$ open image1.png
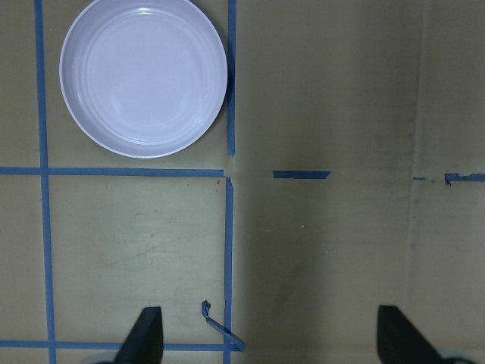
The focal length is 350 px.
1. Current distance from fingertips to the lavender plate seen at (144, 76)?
roughly 0.365 m
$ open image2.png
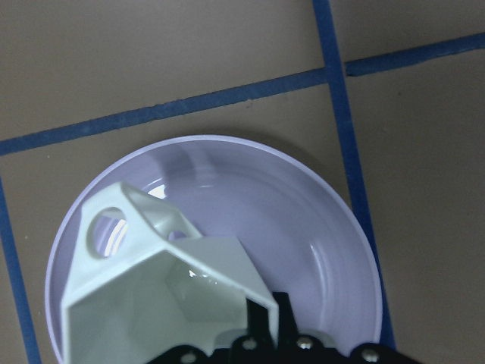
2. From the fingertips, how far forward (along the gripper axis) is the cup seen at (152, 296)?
roughly 0.028 m
